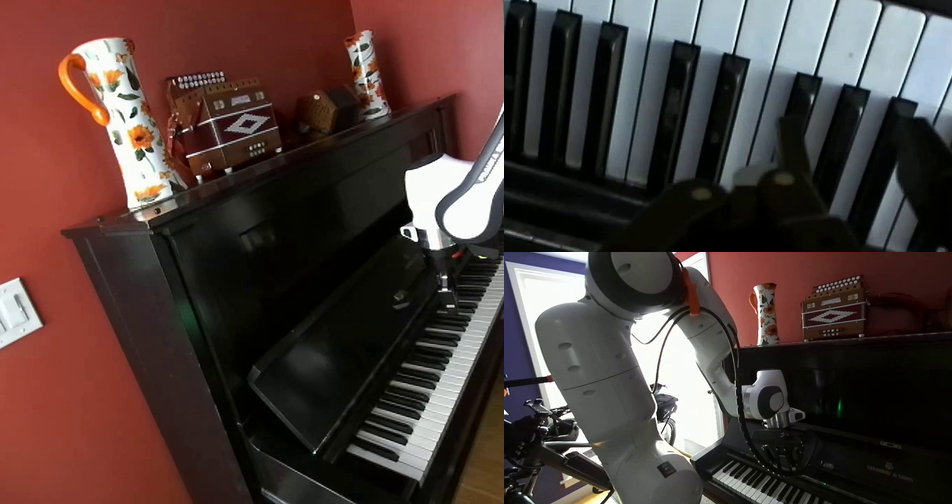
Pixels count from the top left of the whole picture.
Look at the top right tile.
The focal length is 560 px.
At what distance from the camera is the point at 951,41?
28.9cm

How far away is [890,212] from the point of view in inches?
13.14

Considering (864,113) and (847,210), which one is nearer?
(864,113)

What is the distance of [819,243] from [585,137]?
0.260m

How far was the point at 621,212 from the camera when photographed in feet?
1.087

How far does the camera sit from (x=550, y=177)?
0.345 metres

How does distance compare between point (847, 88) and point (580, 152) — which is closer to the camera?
point (847, 88)

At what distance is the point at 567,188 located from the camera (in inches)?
13.32

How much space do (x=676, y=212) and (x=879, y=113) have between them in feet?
0.720

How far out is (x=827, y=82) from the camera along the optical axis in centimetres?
30.8

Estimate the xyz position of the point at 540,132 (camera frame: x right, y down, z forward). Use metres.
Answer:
(-0.113, 0.004, 0.339)

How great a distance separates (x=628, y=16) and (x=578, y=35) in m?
0.032

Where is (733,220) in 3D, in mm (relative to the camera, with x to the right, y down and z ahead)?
(1, 20, 122)

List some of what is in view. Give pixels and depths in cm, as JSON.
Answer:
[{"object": "white keys", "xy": [854, 39], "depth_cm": 29.6}]

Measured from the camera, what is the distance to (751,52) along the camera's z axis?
0.307 metres

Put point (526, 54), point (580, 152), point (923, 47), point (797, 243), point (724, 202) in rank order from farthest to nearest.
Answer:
point (580, 152) → point (526, 54) → point (923, 47) → point (724, 202) → point (797, 243)

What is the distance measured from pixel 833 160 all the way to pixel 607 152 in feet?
0.451

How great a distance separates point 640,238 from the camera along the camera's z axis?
0.350 feet
